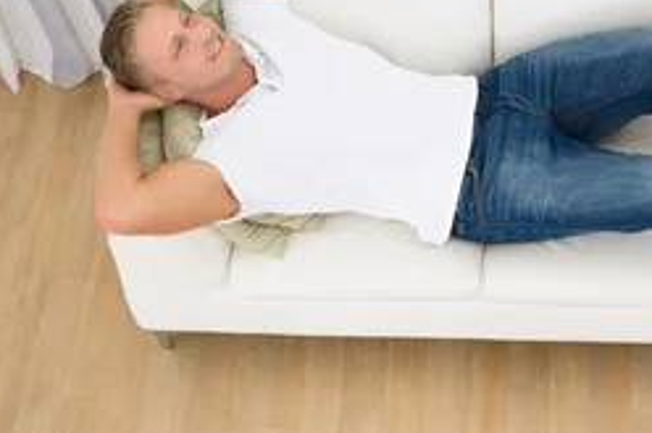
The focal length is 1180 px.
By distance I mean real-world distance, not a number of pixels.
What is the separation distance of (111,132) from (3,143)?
3.31 ft

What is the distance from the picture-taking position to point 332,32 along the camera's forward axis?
240cm

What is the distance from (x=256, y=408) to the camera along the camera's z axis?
250 centimetres

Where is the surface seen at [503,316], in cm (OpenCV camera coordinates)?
(34, 19, 226)

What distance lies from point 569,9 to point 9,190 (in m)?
1.43

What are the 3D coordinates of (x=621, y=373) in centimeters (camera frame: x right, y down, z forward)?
(62, 33, 242)

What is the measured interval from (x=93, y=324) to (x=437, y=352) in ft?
2.53

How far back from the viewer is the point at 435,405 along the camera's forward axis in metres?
2.44

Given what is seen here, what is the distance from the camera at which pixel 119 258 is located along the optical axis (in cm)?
229

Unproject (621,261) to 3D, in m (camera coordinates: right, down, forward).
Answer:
(0.56, 0.08, 2.18)

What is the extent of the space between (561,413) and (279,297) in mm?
628

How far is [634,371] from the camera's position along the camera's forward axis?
2419 millimetres

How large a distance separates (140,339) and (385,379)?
55cm

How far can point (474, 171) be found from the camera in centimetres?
219

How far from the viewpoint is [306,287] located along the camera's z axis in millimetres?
2267

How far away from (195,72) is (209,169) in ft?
0.55

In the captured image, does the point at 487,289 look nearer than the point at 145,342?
Yes

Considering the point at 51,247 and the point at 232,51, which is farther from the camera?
the point at 51,247

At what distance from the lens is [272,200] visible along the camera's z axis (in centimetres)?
217

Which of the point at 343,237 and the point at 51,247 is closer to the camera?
the point at 343,237

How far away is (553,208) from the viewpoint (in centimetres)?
213
